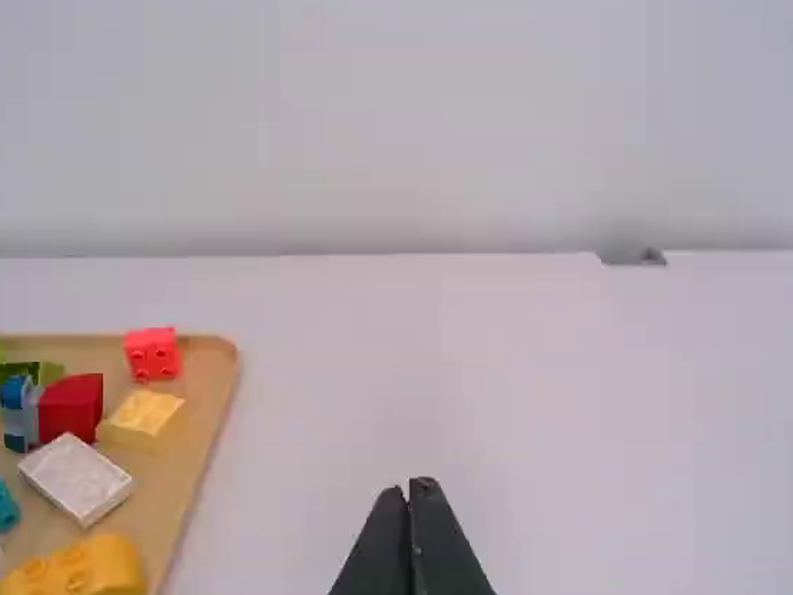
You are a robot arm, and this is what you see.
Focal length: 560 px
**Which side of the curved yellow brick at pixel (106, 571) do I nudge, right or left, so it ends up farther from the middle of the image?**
right

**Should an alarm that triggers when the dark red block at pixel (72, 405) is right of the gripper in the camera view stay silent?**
yes

